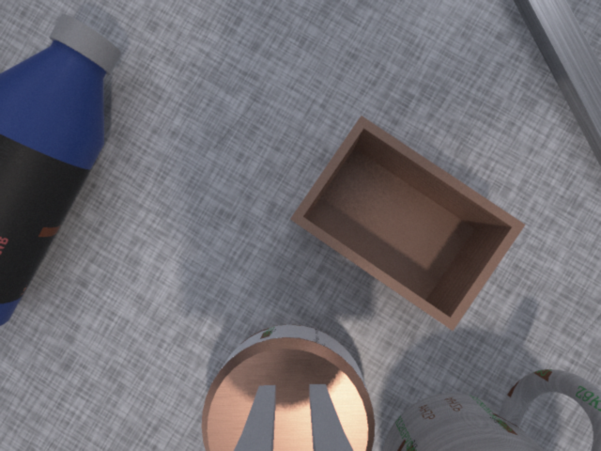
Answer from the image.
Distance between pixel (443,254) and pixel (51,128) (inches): 8.2
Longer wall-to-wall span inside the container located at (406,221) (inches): 3.2
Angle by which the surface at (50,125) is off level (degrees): 43
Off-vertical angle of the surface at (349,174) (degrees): 90
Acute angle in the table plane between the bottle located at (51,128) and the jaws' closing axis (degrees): 61
